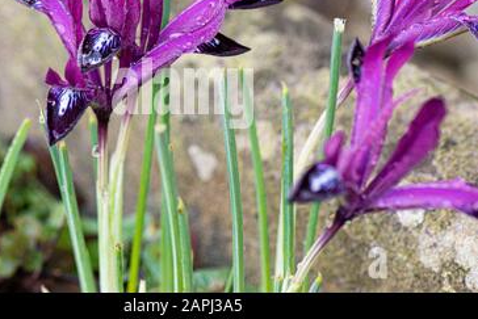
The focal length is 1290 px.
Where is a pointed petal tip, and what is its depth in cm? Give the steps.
Position in the image: (318, 185)
Edge pixels: (289, 197), (339, 176)
Span in pixels = sqrt((339 - 289)^2 + (197 - 176)^2) = 54 px
Actual span ≈ 1.4 cm
Depth = focal length * actual span / span in pixels = 1290 * 1.4 / 54 = 33.4 cm
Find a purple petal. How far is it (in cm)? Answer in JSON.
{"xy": [192, 26], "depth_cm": 39.8}
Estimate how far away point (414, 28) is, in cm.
38.7
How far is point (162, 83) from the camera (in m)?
0.434
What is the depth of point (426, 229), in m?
0.476
